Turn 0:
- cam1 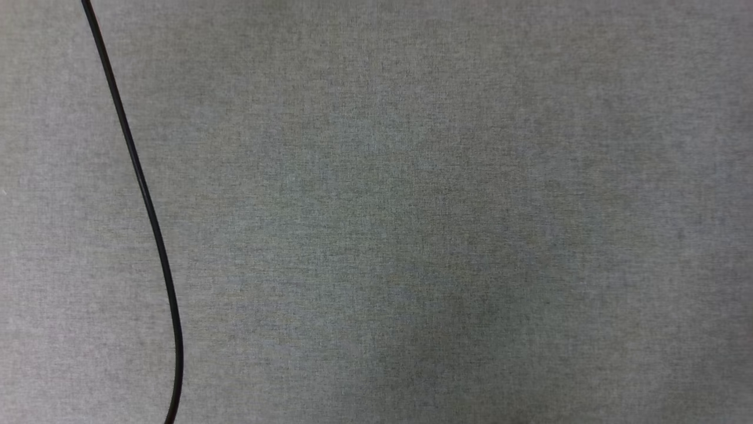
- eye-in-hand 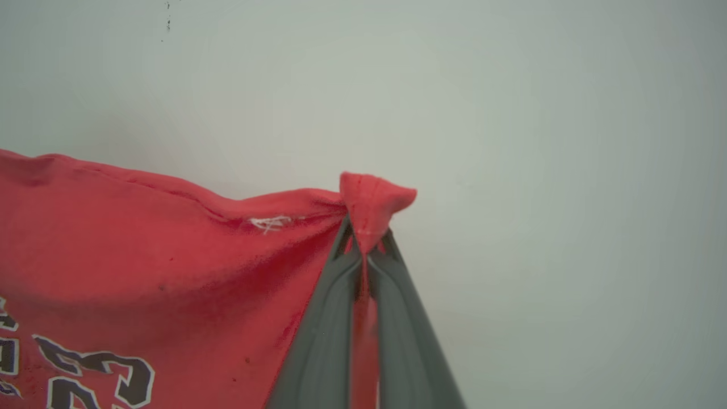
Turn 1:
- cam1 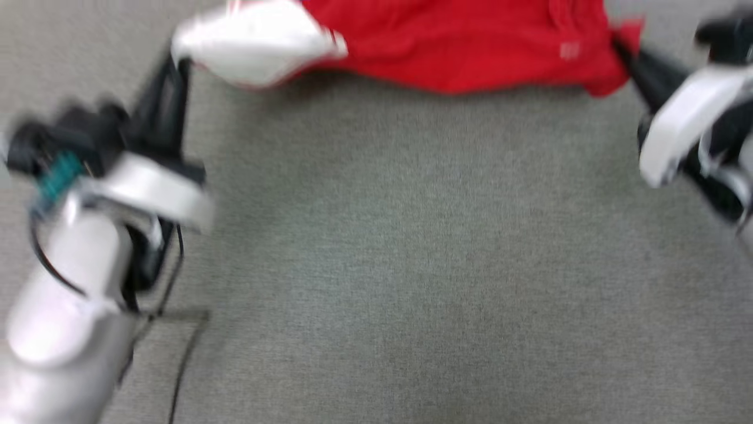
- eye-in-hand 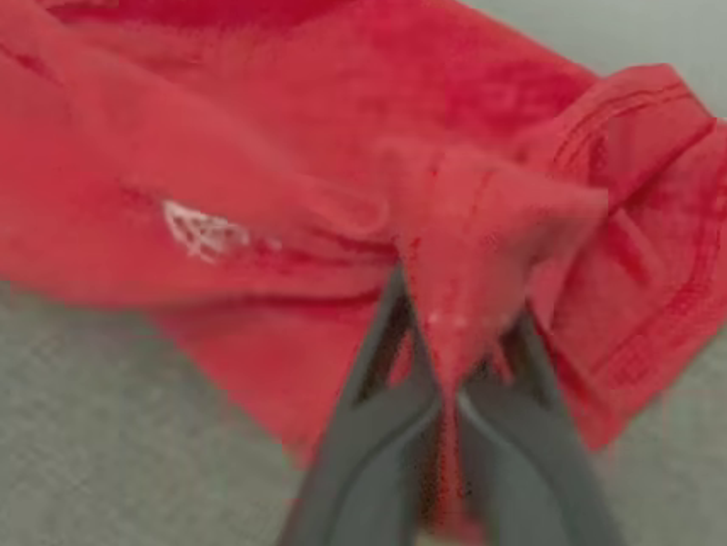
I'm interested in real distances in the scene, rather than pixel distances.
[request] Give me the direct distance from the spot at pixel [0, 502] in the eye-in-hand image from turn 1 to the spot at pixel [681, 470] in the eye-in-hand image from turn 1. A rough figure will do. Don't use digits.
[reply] seven inches
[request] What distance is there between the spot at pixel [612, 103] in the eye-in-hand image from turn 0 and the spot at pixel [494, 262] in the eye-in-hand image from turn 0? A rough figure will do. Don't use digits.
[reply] nine inches
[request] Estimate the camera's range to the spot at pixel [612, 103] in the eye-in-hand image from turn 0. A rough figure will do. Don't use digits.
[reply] twelve inches
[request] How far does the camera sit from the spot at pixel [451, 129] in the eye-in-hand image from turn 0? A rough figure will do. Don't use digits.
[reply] fourteen inches
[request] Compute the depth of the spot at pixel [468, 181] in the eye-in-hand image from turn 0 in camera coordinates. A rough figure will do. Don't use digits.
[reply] fourteen inches
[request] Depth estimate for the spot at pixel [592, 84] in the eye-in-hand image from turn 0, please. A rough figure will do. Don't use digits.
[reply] twelve inches
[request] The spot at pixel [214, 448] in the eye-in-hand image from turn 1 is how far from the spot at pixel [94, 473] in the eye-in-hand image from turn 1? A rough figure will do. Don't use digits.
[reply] one inch
